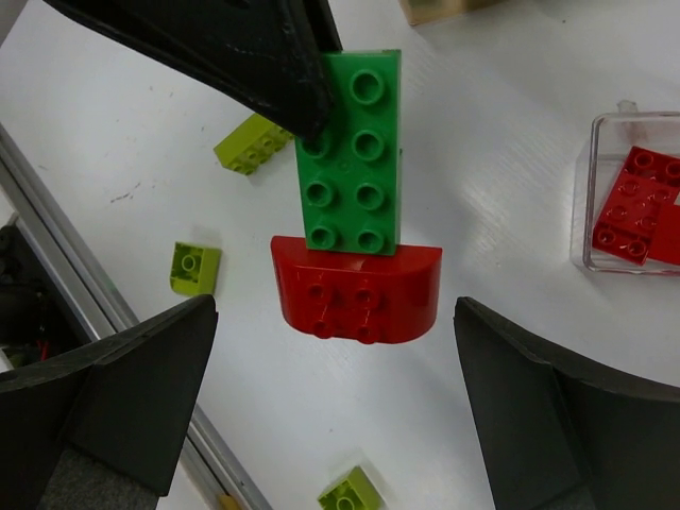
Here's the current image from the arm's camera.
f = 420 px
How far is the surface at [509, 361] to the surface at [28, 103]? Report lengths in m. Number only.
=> 0.560
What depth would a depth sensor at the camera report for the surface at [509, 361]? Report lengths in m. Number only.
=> 0.097
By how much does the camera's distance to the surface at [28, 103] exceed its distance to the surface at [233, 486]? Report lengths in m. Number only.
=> 0.105
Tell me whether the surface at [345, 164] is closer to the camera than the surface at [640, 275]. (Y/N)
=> Y
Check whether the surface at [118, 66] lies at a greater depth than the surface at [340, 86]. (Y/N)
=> Y
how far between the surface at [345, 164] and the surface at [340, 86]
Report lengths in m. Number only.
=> 0.022
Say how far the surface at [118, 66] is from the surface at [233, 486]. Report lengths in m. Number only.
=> 0.407
